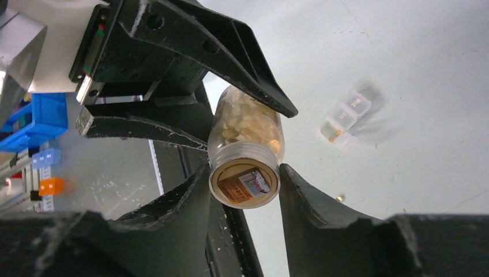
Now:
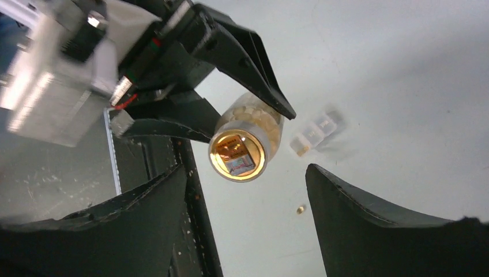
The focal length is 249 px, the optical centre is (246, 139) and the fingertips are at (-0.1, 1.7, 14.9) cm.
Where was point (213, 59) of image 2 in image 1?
[165, 41]
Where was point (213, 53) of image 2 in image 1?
[162, 33]
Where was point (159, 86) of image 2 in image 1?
[133, 84]
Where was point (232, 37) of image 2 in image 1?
[183, 13]
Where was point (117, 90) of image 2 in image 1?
[84, 88]
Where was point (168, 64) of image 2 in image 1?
[126, 55]
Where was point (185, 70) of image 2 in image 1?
[159, 65]
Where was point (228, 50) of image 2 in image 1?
[181, 29]
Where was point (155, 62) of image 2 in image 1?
[103, 49]
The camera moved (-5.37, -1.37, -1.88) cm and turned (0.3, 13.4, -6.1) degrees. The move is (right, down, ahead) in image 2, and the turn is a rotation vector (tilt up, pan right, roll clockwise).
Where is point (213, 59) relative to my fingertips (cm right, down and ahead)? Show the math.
In image 1: (165, 41)
Lens distortion: small
Without the rotation = (165, 41) rotated by (-0.3, -13.4, 6.1) degrees = (107, 20)
Disparity in x = 107 − 213 = -106 px
Pixels from centre = 107 − 246 = -139 px
Depth = (focal length × move right − pixels from centre × move ahead) / disparity = (249 × (-5.37) − (-139) × (-1.88)) / (-106) = (-1337.13 − 261.32) / (-106) = -1598.45 / (-106) = 15.1 cm
Right of the camera = (x − centre x) × depth / focal length = (213 − 246) × 15.1 / 249 = -2.0 cm
Down from the camera = (y − centre y) × depth / focal length = (59 − 139) × 15.1 / 249 = -4.9 cm
Offset = (right, down, depth) − fingertips = (-2.0, -4.9, 15.1) − (-0.1, 1.7, 14.9) = (-1.9, -6.6, 0.2) cm
Would the fingertips close on that exact spot? no
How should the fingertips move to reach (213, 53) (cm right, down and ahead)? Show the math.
In image 1: (162, 33)
Lens distortion: small
Without the rotation = (162, 33) rotated by (-0.3, -13.4, 6.1) degrees = (104, 10)
Disparity in x = 104 − 213 = -109 px
Pixels from centre = 104 − 246 = -142 px
Depth = (focal length × move right − pixels from centre × move ahead) / disparity = (249 × (-5.37) − (-142) × (-1.88)) / (-109) = (-1337.13 − 266.96) / (-109) = -1604.09 / (-109) = 14.7 cm
Right of the camera = (x − centre x) × depth / focal length = (213 − 246) × 14.7 / 249 = -1.9 cm
Down from the camera = (y − centre y) × depth / focal length = (53 − 139) × 14.7 / 249 = -5.1 cm
Offset = (right, down, depth) − fingertips = (-1.9, -5.1, 14.7) − (-0.1, 1.7, 14.9) = (-1.8, -6.8, -0.2) cm
Would the fingertips close on that exact spot? no
